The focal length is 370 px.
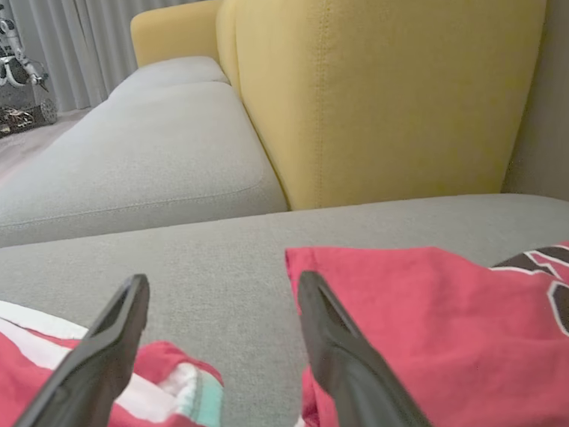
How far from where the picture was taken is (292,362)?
22.2 centimetres

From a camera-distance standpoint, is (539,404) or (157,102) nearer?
(539,404)

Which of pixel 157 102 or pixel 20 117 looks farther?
pixel 20 117

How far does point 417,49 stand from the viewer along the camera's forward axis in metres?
0.486

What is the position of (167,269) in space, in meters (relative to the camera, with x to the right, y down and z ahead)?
(-0.105, 0.050, 0.318)

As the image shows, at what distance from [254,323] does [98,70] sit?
3.767 meters

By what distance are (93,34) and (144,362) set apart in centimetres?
382.6

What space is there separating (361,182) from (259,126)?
1.371 ft

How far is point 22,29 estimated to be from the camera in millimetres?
3011

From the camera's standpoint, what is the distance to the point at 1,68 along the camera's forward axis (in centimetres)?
272.4

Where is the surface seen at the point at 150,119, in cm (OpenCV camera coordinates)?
(-33.3, -23.6, 90.8)

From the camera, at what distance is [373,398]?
7.0 cm

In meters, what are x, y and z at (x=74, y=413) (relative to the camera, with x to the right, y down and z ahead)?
(-0.037, 0.036, 0.057)

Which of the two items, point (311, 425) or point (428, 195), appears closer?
point (311, 425)

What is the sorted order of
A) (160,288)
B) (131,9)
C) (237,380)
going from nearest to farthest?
(237,380)
(160,288)
(131,9)

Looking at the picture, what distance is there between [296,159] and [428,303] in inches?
16.51

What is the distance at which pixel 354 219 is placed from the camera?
16.24 inches

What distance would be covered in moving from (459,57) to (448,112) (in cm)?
6.5

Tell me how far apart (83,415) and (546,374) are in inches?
7.37

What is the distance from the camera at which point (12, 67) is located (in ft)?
8.986

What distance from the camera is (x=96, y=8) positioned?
3.120 m

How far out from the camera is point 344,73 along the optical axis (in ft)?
1.608

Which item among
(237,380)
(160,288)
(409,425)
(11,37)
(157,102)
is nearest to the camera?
(409,425)
